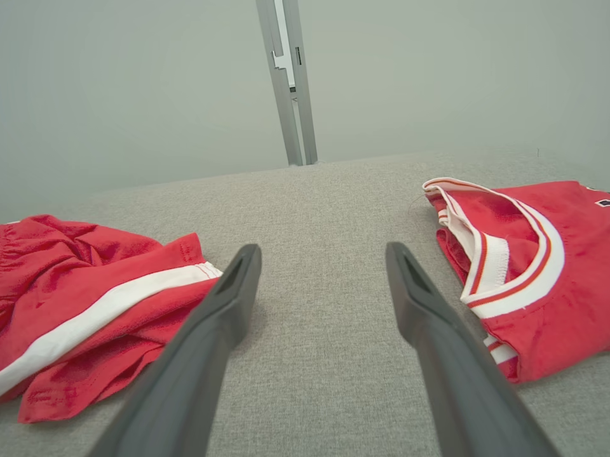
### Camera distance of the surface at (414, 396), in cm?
18.6

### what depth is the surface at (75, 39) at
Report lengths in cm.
66.1

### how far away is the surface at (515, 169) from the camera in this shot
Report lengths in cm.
38.9

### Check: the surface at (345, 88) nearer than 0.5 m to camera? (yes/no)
No.

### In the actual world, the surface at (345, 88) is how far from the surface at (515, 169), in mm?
443

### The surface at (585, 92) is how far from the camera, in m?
0.677

